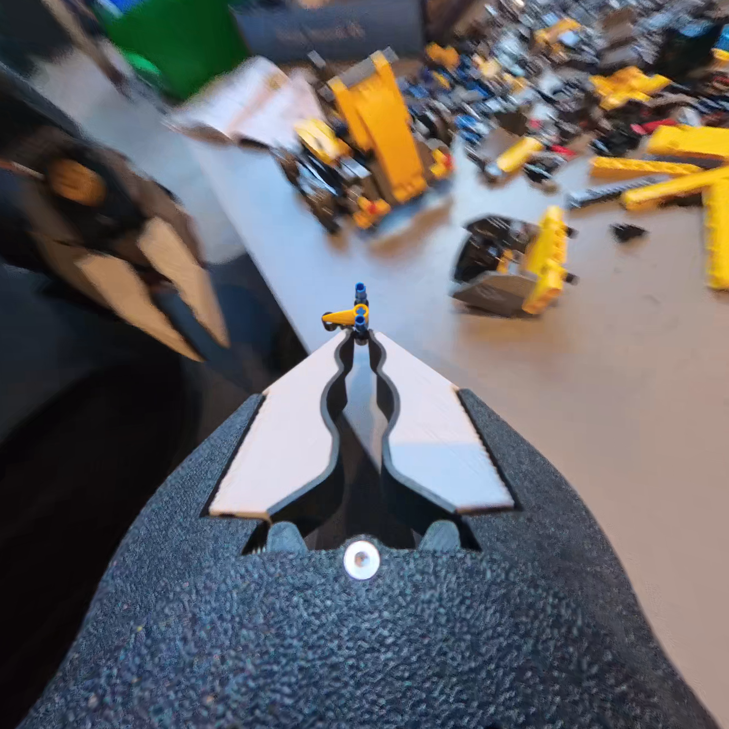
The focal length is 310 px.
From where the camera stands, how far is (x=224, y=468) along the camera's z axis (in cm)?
7.1

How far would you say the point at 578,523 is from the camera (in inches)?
2.42

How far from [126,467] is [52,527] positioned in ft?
0.18

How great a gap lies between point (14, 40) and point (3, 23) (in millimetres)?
133

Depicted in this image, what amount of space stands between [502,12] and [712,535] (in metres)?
0.51

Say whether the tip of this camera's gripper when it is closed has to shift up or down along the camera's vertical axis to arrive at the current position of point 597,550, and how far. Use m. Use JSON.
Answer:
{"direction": "down", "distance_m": 0.049}

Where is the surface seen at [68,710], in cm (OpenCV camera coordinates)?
(-3.8, 4.4, 3.9)

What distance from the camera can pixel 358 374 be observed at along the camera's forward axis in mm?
193

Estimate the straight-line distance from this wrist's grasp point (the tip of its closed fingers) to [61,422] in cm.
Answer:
25.3

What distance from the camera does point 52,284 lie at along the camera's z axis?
28.7cm

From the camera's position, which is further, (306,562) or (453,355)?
(453,355)

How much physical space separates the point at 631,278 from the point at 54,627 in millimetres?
454

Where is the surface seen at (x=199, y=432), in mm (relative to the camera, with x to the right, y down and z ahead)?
(-169, 70, 314)

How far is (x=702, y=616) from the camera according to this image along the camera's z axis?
0.11 metres

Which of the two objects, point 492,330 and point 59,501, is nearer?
point 492,330

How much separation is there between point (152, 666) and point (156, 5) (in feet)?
2.33

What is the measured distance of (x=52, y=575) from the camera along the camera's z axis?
218mm

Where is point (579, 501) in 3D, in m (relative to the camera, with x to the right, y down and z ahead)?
(0.047, 0.030, 0.066)

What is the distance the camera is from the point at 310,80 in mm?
251

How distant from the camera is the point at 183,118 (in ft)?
1.47

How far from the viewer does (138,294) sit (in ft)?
0.75

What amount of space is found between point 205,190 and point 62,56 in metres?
4.56

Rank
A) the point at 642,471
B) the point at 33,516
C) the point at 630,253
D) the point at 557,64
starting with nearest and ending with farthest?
the point at 642,471, the point at 630,253, the point at 33,516, the point at 557,64

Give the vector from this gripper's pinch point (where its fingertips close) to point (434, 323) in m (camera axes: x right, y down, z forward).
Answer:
(0.045, -0.012, 0.042)

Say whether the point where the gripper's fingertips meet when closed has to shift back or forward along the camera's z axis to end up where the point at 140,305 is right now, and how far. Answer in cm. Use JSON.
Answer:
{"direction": "forward", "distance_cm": 7.6}

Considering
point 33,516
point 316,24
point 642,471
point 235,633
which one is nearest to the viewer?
point 235,633

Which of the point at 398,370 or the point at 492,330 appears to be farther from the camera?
the point at 492,330
